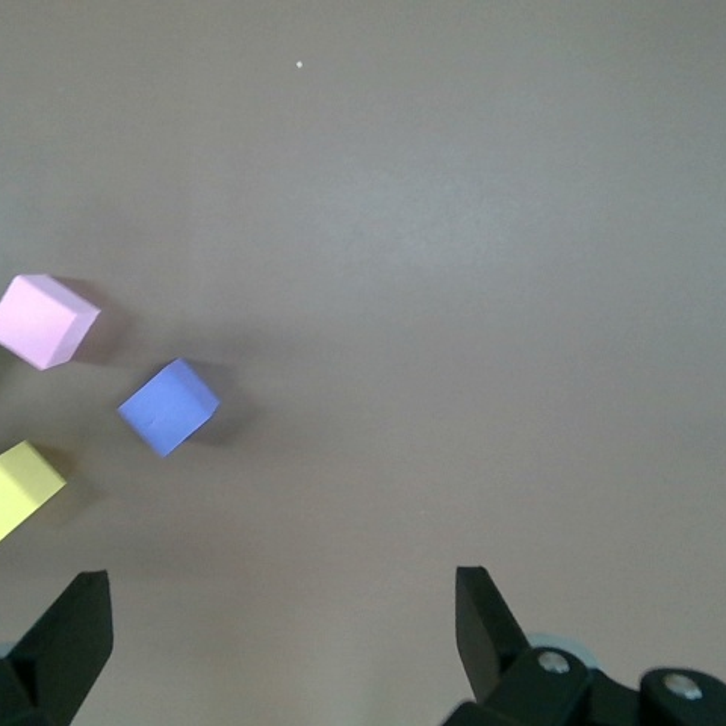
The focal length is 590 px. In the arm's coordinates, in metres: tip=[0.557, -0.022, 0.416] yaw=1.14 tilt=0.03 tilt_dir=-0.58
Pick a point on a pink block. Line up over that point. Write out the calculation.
Pink block: pixel (41, 321)
Going straight down, the gripper lands at: (309, 364)
Gap right in the image ~ -0.232 m
Gap up in the image ~ 0.051 m
Image right, in the arm's axes = (cos(yaw), sin(yaw)) = (cos(1.14), sin(1.14)) = (0.418, 0.909)
Image up, in the arm's axes = (-sin(yaw), cos(yaw)) = (-0.909, 0.418)
Move = gap right * image right + gap up * image up = -0.232 * (0.418, 0.909) + 0.051 * (-0.909, 0.418) = (-0.143, -0.190) m
Goal = tip + move = (0.557, -0.022) + (-0.143, -0.190) = (0.414, -0.212) m
Distance to move = sqrt((-0.143)**2 + (-0.190)**2) = 0.238 m
Lined up before moving (within 0.02 m)? 0.238 >= 0.02, so no
